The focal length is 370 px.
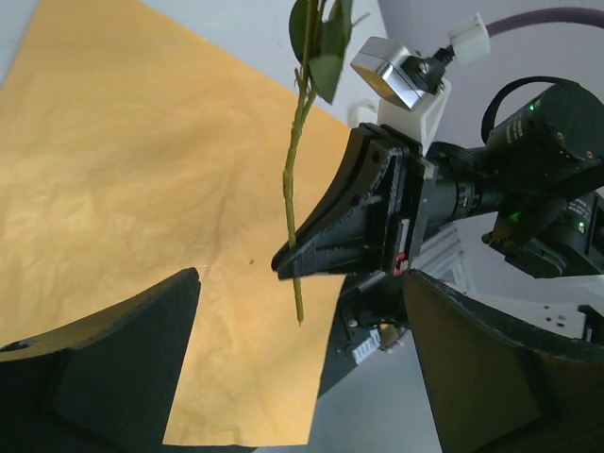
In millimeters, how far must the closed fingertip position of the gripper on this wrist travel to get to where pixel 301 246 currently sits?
123

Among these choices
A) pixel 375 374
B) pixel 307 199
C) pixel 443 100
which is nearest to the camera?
pixel 443 100

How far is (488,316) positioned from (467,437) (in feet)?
0.100

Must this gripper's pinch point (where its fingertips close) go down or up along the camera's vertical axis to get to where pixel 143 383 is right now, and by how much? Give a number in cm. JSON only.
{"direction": "down", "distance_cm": 2.3}

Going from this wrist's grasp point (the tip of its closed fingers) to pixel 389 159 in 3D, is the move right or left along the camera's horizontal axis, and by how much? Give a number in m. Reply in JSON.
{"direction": "right", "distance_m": 0.057}

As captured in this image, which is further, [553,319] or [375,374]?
[375,374]

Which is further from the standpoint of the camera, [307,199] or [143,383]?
[307,199]

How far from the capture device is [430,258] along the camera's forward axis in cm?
83.3

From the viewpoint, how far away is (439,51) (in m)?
0.220

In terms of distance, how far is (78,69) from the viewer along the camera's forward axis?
0.441 metres

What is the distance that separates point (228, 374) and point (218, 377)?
0.053ft

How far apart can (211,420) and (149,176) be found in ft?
1.127

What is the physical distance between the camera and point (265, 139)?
0.593m

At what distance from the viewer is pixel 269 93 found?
0.602 meters

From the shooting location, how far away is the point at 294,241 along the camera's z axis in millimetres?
278

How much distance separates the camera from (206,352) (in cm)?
51.6

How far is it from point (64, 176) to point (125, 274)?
0.134 metres

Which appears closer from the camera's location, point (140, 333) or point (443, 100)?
point (140, 333)

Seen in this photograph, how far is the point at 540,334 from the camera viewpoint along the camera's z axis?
0.082 metres

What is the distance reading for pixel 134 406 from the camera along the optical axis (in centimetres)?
9.3

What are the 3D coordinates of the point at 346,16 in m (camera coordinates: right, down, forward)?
(0.021, -0.104, 0.178)

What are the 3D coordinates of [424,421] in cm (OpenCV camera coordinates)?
(25.8, 40.5, 78.7)

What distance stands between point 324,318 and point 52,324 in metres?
0.394

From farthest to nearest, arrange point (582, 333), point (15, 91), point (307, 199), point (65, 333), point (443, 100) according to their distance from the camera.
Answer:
1. point (307, 199)
2. point (582, 333)
3. point (15, 91)
4. point (443, 100)
5. point (65, 333)

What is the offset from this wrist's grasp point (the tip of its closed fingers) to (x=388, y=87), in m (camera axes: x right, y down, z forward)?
(0.054, -0.107, 0.079)

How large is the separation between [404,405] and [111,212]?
65.3 centimetres

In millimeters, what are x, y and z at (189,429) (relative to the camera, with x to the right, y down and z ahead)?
(-153, 263, 490)
